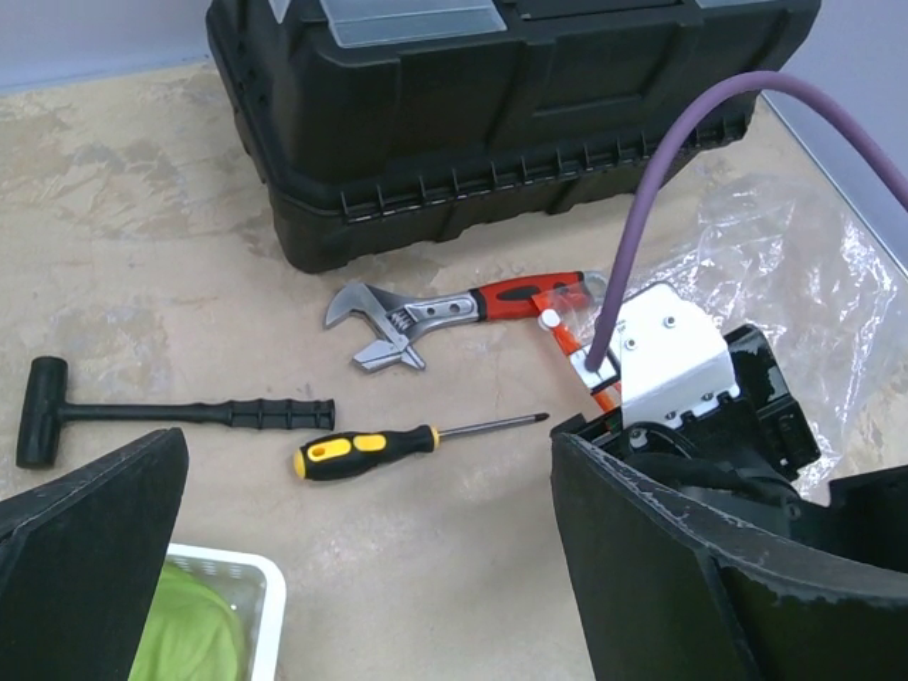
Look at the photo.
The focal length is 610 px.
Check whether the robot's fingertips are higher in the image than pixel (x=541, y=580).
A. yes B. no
A
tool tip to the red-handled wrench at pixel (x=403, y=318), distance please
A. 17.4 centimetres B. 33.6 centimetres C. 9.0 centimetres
B
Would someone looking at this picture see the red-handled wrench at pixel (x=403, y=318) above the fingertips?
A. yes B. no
A
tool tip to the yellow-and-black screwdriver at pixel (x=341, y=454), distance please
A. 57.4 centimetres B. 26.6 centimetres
B
